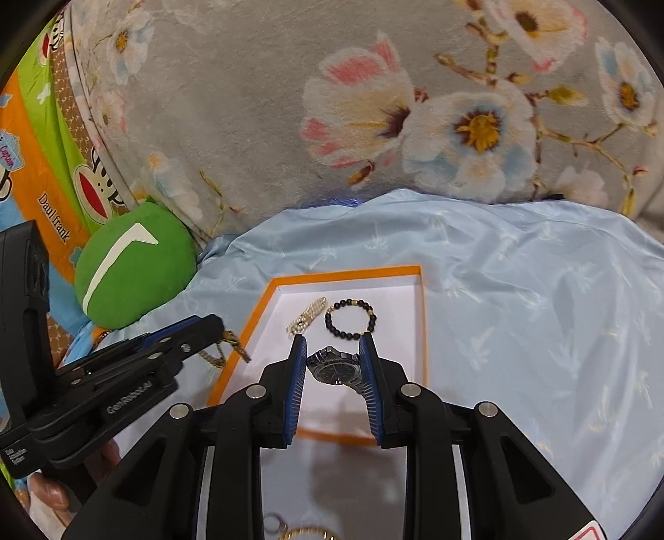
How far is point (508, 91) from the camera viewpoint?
20.7 centimetres

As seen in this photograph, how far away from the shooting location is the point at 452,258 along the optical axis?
0.980 ft

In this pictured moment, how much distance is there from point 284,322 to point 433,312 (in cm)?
18.7

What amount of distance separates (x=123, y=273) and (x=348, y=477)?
0.569 meters

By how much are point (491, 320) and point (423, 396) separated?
0.217 m

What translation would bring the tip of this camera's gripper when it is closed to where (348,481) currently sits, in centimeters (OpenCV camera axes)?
(1.1, 12.6, 3.1)

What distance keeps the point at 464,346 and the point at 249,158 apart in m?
0.420

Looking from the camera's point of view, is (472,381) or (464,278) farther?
(464,278)

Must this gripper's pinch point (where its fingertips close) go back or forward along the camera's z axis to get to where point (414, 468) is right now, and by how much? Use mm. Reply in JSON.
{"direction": "back", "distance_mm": 81}

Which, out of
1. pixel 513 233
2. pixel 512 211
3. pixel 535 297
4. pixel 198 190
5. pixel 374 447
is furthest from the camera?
pixel 198 190

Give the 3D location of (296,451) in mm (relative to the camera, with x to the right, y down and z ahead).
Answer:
(-33, 153, 191)

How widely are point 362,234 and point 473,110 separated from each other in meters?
0.242

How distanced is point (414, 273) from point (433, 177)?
6.60 inches

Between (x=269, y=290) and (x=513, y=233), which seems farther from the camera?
(x=269, y=290)

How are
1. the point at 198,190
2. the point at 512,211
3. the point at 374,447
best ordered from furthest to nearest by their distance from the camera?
the point at 198,190, the point at 512,211, the point at 374,447

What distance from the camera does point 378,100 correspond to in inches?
11.02

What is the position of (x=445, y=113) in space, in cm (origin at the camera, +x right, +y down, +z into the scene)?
(14.9, -22.2, 26.9)

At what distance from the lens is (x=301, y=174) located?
40.6cm

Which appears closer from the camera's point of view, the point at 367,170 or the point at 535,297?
the point at 535,297

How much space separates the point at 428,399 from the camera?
7.2cm

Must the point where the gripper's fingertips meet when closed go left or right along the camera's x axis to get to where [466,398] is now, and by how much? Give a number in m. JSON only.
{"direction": "right", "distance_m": 0.116}

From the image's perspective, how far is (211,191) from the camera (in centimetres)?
46.0

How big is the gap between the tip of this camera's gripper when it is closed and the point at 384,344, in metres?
0.147

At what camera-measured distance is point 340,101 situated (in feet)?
0.952

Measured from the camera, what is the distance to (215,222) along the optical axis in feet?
1.714

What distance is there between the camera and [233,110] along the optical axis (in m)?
0.321

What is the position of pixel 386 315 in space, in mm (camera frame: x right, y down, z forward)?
(61, 42, 293)
